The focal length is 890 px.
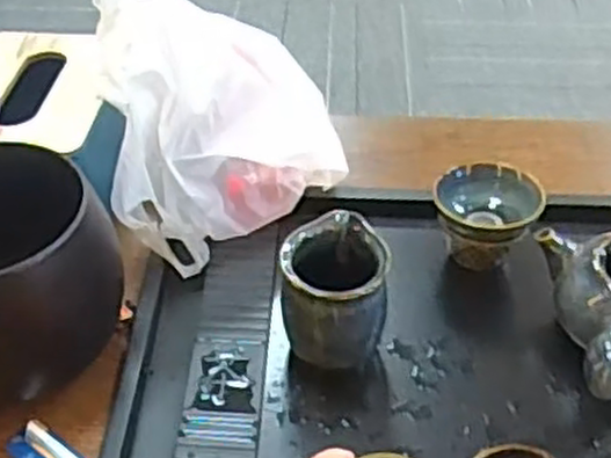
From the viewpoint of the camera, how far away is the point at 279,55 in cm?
70.5

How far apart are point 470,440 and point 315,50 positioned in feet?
5.290

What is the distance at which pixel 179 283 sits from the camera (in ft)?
2.138

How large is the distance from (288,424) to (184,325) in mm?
116

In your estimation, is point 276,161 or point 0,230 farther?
point 276,161

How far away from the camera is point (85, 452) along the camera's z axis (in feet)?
1.752

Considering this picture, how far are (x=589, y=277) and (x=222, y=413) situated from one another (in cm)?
25.1

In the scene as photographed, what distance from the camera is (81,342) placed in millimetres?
553

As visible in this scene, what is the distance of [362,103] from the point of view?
1912 mm

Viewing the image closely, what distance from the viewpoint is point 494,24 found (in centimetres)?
222.7

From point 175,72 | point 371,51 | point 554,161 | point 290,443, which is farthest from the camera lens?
point 371,51

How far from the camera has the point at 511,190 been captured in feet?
2.148

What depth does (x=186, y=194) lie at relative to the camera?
625 millimetres

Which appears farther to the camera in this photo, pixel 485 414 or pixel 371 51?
pixel 371 51

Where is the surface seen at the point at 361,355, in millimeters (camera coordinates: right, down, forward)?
(35, 81, 581)

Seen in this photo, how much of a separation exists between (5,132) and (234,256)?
7.51 inches

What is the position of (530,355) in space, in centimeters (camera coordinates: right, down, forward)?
(15.2, 8.6, 62.1)

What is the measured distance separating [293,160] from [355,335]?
6.38 inches

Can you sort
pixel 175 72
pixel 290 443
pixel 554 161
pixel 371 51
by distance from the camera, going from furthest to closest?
pixel 371 51 → pixel 554 161 → pixel 175 72 → pixel 290 443

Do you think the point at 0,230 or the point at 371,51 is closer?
the point at 0,230

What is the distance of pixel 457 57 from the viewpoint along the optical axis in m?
2.069

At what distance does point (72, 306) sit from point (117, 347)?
6.8 centimetres

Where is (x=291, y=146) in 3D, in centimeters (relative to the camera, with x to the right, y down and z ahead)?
(-1.1, -6.3, 67.9)
